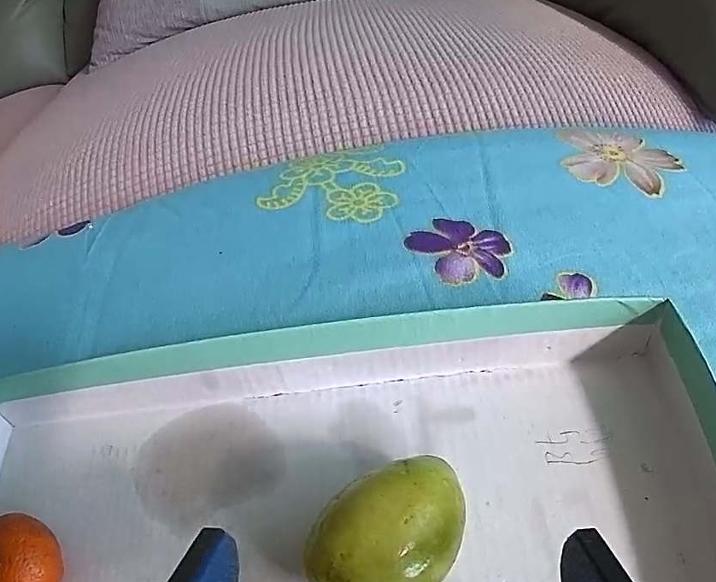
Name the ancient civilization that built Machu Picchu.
The Inca civilization built Machu Picchu.
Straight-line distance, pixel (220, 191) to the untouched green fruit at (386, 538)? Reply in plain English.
Straight line: 24.2 centimetres.
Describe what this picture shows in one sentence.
A shallow white box with a green rim holds a green fruit and a partly visible orange fruit, with gripper tips at the bottom edge and a blue floral cloth and pink ribbed cover behind it.
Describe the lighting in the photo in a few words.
Soft daylight with some shadows.
